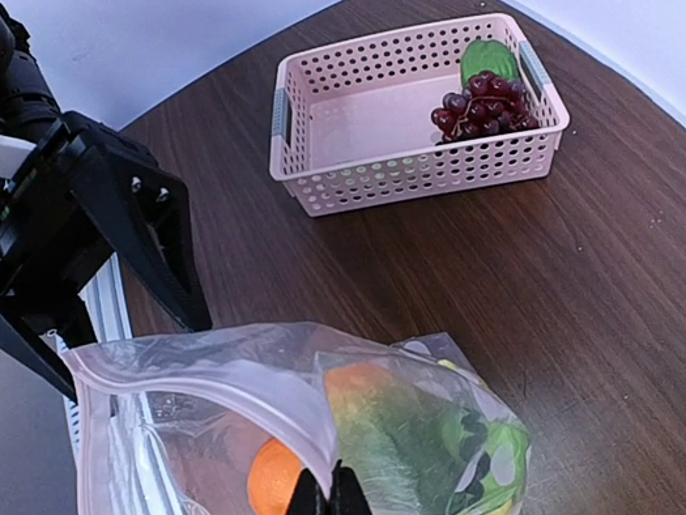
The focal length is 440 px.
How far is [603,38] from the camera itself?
1.612 feet

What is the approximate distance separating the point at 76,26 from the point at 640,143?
839 mm

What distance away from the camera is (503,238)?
0.418m

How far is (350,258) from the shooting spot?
0.453m

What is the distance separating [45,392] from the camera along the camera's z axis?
0.473 metres

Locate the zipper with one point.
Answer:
(246, 388)

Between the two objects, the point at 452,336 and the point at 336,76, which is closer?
the point at 452,336

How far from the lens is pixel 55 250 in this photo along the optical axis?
0.173 meters

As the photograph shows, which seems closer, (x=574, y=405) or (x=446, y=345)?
(x=574, y=405)

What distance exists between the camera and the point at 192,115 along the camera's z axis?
2.140 ft

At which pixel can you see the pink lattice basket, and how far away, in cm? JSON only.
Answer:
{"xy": [407, 175], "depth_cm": 42.9}

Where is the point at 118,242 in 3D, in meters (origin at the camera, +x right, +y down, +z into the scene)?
(-0.080, -0.005, 0.144)

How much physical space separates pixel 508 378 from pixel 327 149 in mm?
335

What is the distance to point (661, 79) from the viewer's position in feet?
1.431

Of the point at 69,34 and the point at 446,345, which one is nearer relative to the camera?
the point at 446,345

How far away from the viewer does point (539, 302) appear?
0.378 meters

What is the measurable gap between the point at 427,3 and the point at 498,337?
56.2 cm

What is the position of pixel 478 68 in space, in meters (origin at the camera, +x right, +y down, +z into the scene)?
(0.152, -0.208, 0.446)

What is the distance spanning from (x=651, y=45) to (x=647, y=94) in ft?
0.215
